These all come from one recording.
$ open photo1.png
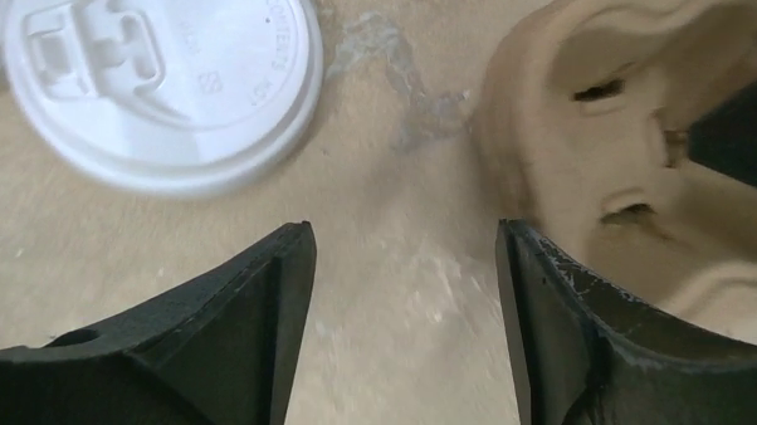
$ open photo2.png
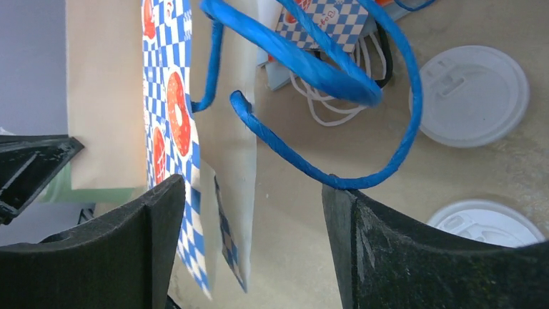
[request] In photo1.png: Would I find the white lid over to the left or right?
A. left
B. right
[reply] A. left
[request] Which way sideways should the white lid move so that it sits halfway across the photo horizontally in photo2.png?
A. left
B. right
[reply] A. left
